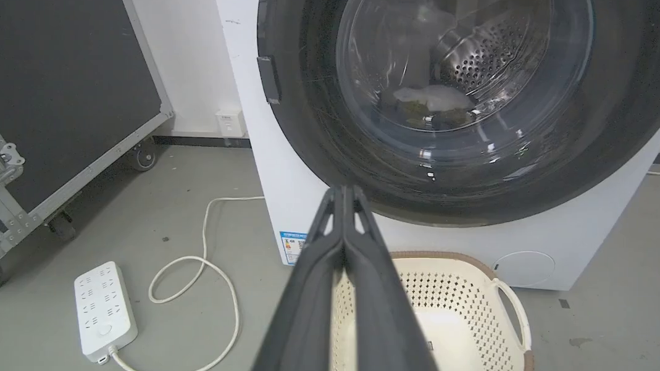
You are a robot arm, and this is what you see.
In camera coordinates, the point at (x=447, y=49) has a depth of 39.9cm.
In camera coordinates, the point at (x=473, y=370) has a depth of 51.0cm.
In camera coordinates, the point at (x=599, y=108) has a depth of 32.1cm.
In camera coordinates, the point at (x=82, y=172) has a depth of 87.0cm.
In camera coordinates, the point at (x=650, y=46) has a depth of 27.3cm.
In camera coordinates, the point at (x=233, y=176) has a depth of 108.2cm.
